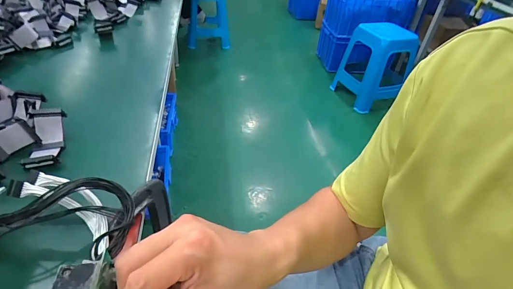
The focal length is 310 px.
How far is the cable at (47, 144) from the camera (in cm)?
42.1
